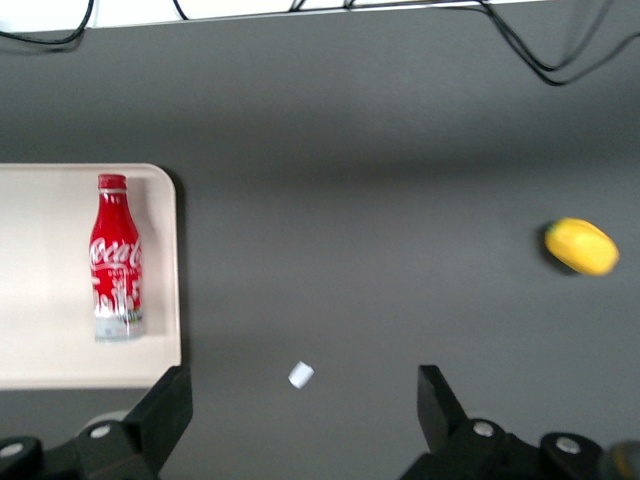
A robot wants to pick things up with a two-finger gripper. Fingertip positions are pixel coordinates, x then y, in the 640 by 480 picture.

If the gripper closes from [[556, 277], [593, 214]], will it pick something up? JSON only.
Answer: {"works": true}

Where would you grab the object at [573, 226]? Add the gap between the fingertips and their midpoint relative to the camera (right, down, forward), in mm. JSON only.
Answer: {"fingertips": [[555, 269], [592, 221]], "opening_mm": 72, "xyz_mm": [303, 6, 464]}

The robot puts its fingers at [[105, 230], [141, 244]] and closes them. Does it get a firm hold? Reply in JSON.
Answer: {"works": false, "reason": "too_narrow"}

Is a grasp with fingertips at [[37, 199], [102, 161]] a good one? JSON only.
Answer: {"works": false, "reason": "misses"}

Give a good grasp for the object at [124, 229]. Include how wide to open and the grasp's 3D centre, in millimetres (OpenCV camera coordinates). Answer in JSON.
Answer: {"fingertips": [[87, 262], [156, 258]], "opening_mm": 81, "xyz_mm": [-237, 23, 449]}

